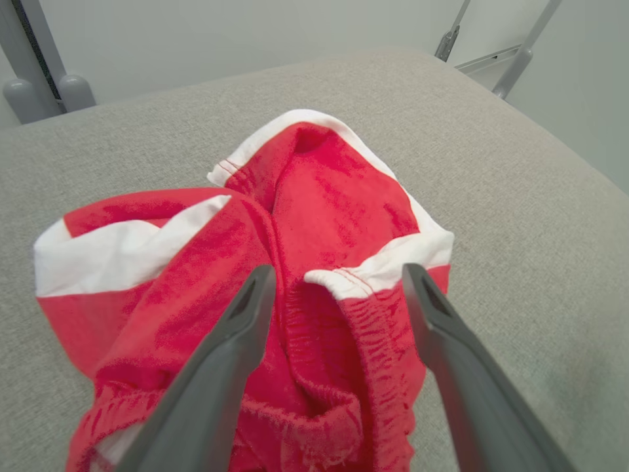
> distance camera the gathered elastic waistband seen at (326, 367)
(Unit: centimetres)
12.6cm
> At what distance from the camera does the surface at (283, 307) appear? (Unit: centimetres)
13.7cm
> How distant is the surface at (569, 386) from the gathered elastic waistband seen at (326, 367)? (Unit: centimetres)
19.2cm
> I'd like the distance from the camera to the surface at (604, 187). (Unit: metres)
0.356m
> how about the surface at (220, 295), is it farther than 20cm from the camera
nope
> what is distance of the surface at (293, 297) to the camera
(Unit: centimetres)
13.9cm
